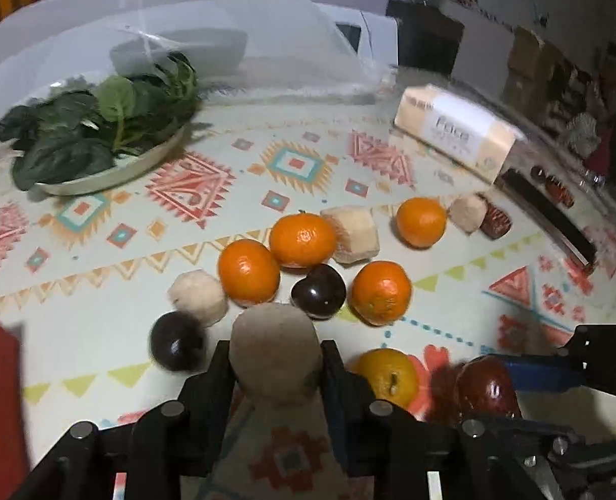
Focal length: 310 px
Depth comparison between the pale beige banana chunk at [274, 353] and the surface at [108, 307]: which is farther? Use a full sentence.
Answer: Between the pale beige banana chunk at [274, 353] and the surface at [108, 307], the more distant from the lens is the surface at [108, 307].
Which lies at a shorter distance from the camera: the surface at [134, 22] or the surface at [470, 264]? Use a full sentence.
Answer: In the depth comparison of the surface at [134, 22] and the surface at [470, 264], the closer one is the surface at [470, 264].
Compute the depth of the surface at [15, 310] in camera coordinates. Use a full sentence.
Answer: In this image, the depth of the surface at [15, 310] is roughly 12.9 centimeters.
Report the depth value at the surface at [75, 98]. Tell me briefly.
Answer: The surface at [75, 98] is at a depth of 18.5 centimeters.
what is distance of the surface at [366, 448] to the camera
Use a full sentence.
Answer: From where the picture was taken, the surface at [366, 448] is about 6.7 centimeters away.
How far is the surface at [366, 448] away from the surface at [134, 22]? Use a full sentence.
Answer: The 3D distance between the surface at [366, 448] and the surface at [134, 22] comes to 52.6 centimeters.
Quick check: how far is the pale beige banana chunk at [274, 353] from the surface at [108, 307]? Use a full sentence.
Answer: As the crow flies, the pale beige banana chunk at [274, 353] to the surface at [108, 307] is 11.5 centimeters.
For this image, determine the depth of the surface at [101, 309]. Use a full sentence.
Answer: Relative to the camera, the surface at [101, 309] sits at a depth of 14.5 centimeters.
